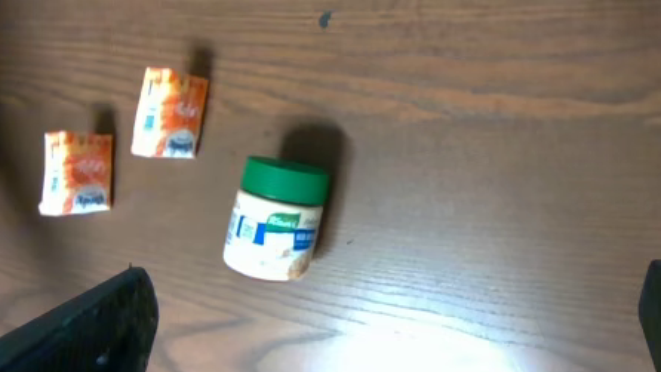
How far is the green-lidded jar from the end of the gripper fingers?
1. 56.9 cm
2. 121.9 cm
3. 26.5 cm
3
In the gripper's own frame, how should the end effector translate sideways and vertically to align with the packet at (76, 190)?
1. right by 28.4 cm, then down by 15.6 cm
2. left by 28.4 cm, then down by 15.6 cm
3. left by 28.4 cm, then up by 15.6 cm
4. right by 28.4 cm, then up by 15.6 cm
2
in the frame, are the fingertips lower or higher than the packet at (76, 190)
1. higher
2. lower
2
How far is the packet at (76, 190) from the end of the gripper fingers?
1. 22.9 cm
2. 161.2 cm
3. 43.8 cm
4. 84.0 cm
3
